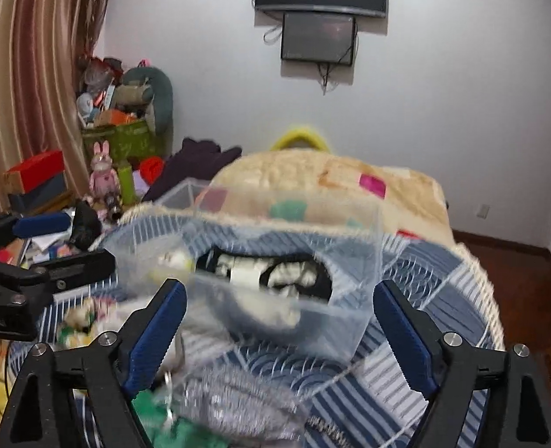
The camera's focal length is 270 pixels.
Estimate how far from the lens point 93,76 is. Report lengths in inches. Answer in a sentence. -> Measured from the camera, point 93,76 is 56.2 inches away.
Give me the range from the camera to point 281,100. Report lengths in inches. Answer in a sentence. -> Point 281,100 lies at roughly 58.4 inches from the camera.
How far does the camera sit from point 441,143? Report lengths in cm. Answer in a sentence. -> The camera sees point 441,143 at a depth of 133.1 centimeters.
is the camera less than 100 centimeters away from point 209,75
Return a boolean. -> false
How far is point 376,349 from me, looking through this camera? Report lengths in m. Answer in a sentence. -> The camera is separated from point 376,349 by 0.211 meters.
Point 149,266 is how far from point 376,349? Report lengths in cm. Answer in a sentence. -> The direct distance between point 376,349 and point 149,266 works out to 21.4 centimeters.
